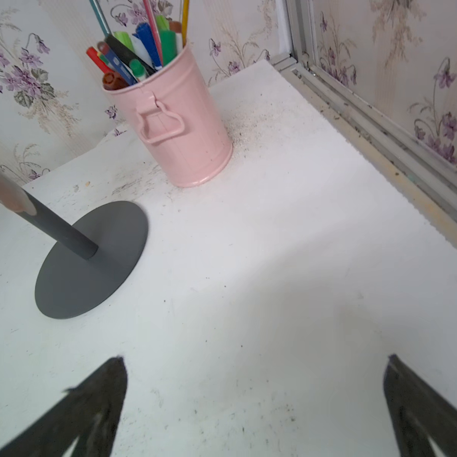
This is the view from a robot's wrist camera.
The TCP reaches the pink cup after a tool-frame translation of 7.9 cm left, 7.3 cm up and 19.5 cm forward.
